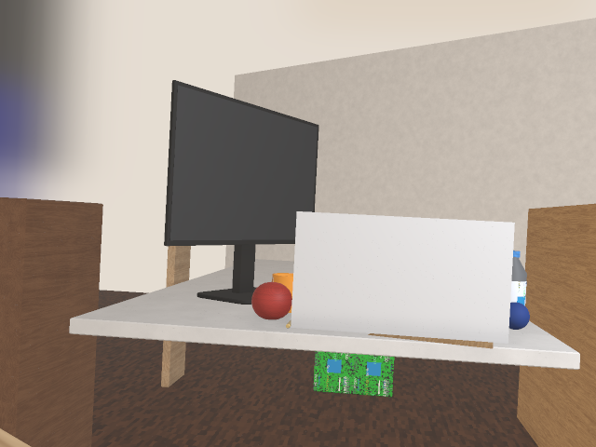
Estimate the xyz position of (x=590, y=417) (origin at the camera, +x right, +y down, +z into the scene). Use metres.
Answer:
(0.913, 0.606, 1.737)

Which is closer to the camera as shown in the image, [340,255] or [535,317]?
[340,255]

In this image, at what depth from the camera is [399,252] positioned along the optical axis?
104.8 centimetres

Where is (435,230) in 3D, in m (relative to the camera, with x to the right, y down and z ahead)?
(0.252, 0.013, 1.037)

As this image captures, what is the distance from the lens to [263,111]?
1468 millimetres

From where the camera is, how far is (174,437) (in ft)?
7.291

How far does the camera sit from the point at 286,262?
2.630 metres

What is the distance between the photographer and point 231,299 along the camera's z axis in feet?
4.425

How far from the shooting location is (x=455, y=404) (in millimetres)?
2737

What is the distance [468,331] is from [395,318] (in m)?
0.135

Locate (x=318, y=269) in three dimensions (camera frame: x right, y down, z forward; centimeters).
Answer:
(3.8, 8.7, 107.2)

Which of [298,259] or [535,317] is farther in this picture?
[535,317]

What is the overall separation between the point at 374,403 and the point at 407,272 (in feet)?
6.033

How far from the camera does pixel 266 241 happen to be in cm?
150.8

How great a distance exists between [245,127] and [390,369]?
1797mm

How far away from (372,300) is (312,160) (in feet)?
2.295

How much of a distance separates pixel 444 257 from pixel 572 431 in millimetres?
1255

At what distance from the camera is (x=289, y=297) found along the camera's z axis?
113.8 centimetres

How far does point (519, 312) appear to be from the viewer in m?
1.134

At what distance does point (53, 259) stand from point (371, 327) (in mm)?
1133
